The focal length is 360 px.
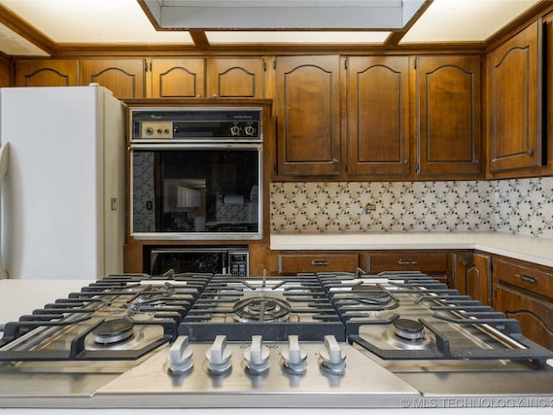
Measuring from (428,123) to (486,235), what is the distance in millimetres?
870

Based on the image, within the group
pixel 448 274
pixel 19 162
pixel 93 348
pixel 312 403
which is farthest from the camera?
pixel 448 274

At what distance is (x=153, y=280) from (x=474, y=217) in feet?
8.43

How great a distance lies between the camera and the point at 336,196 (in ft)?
8.99

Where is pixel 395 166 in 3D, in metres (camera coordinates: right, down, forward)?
(0.79, -0.27, 2.45)

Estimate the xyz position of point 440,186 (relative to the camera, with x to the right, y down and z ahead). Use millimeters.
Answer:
(1233, -160, 2762)

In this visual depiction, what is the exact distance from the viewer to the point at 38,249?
1.80 metres

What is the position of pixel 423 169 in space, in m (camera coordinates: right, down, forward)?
(0.98, -0.25, 2.46)

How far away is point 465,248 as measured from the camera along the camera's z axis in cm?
218

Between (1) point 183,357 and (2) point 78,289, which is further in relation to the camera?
(2) point 78,289

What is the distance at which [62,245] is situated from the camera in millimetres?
1808

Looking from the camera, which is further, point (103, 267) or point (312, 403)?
point (103, 267)

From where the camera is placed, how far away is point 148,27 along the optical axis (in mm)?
2135

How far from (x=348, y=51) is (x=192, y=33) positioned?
101 centimetres

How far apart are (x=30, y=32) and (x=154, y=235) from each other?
143cm

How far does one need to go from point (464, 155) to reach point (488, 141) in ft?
0.56

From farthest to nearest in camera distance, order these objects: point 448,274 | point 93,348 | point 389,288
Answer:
1. point 448,274
2. point 389,288
3. point 93,348

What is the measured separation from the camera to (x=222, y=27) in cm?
103

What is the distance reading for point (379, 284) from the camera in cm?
95

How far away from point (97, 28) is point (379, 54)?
179cm

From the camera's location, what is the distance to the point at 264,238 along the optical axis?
83.8 inches

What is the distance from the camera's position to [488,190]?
279 cm

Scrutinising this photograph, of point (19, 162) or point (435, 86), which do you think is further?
point (435, 86)
